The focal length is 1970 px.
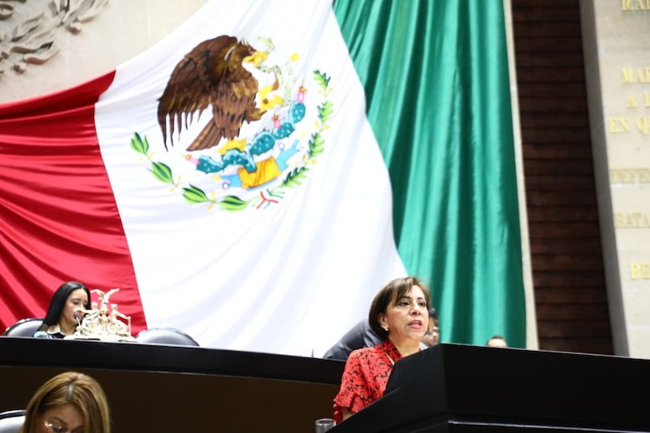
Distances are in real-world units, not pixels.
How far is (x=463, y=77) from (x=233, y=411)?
7194 mm

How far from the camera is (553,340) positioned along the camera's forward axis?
14531 millimetres

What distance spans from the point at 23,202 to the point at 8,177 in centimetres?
20

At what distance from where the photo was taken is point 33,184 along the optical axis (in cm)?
1316

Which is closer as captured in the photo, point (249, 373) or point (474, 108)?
point (249, 373)

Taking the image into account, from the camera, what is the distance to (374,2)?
14.5m

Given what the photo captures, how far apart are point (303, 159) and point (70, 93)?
5.67ft

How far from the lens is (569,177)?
15078 mm

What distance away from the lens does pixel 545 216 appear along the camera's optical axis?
15.0m

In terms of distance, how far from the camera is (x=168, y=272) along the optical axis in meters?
13.5

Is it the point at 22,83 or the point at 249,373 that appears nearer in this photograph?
the point at 249,373

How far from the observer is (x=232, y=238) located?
1374 centimetres

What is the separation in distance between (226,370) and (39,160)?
600 centimetres

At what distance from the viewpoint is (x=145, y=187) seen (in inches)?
541

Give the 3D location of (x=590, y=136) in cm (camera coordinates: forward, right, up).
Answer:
(1516, 204, 61)

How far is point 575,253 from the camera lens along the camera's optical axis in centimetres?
1481

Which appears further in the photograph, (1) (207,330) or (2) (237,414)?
(1) (207,330)

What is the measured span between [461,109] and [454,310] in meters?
1.56

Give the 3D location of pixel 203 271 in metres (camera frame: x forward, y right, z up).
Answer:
(13.53, -0.83, -0.38)

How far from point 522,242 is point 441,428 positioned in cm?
1108

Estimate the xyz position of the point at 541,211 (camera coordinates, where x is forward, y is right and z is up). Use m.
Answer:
(14.96, 1.64, 0.04)
